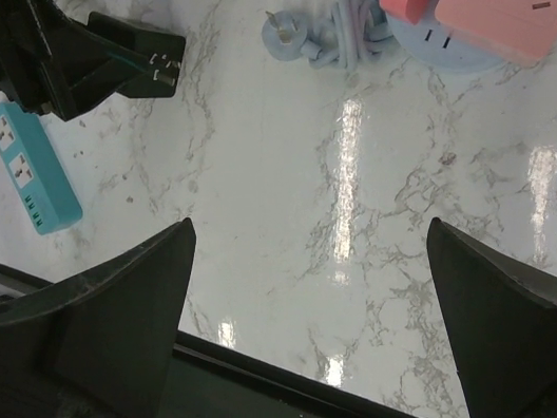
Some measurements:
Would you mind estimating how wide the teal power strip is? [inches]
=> roughly 2 in
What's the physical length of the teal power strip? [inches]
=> roughly 6 in
